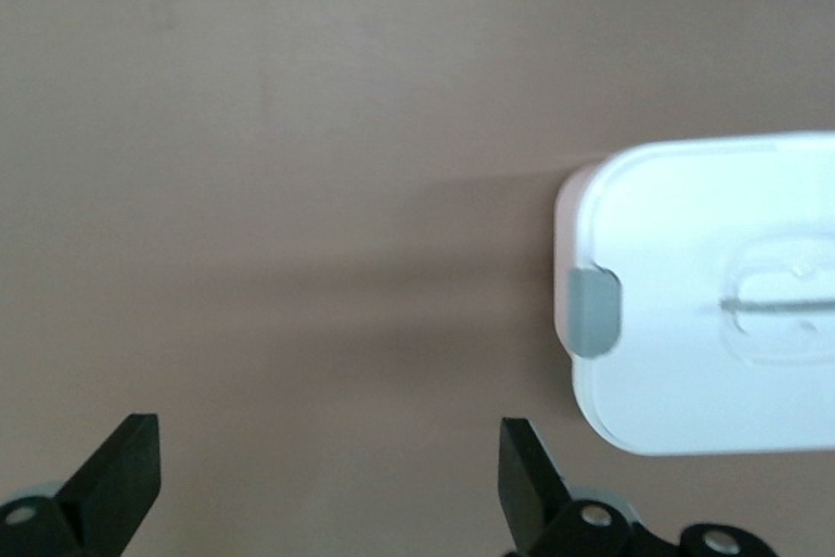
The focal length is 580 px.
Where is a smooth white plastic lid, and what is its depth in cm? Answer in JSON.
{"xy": [698, 246], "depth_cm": 41.2}
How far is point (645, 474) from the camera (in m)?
0.595
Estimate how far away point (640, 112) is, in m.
0.541
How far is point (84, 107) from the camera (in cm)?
53.8
